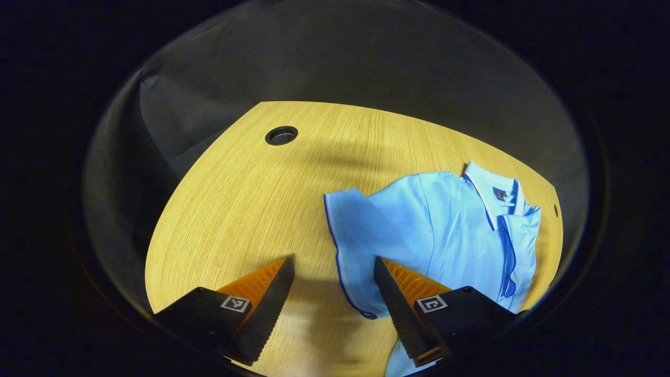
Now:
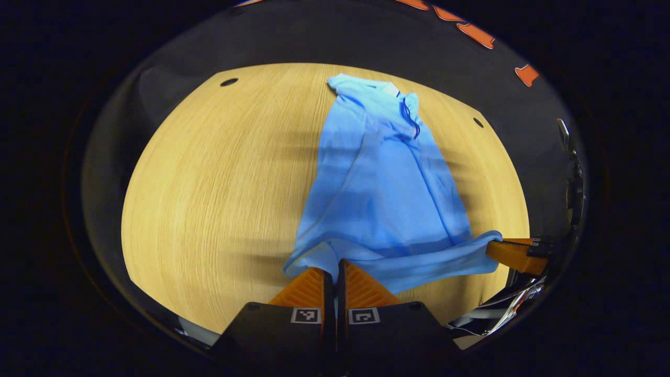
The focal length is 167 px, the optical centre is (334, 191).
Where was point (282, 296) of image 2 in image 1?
on the gripper
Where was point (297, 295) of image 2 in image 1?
on the gripper
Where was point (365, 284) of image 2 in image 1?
on the gripper
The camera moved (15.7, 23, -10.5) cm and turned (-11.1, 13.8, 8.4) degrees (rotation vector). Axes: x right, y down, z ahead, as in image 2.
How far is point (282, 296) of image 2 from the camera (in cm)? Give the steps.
In image 1: it moves with the camera, so can't triangulate
Estimated depth ≈ 8.2 cm
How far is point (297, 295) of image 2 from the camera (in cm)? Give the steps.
In image 1: it moves with the camera, so can't triangulate
Estimated depth ≈ 8.4 cm
